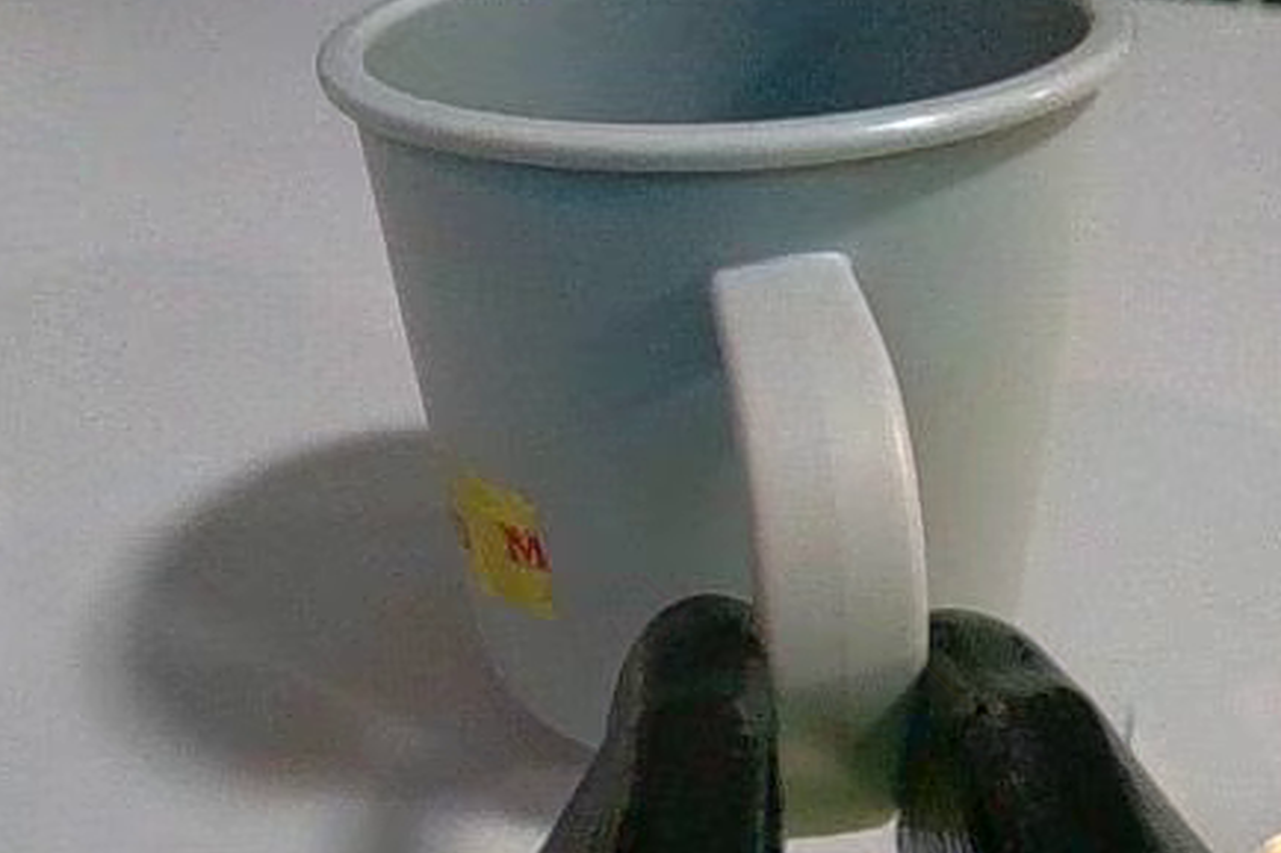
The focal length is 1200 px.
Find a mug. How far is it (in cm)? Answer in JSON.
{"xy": [724, 202], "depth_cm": 10.3}
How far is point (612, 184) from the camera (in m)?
0.10
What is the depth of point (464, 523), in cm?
15.5
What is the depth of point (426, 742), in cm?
16.0
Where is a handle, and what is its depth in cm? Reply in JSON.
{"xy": [822, 432], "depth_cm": 8.9}
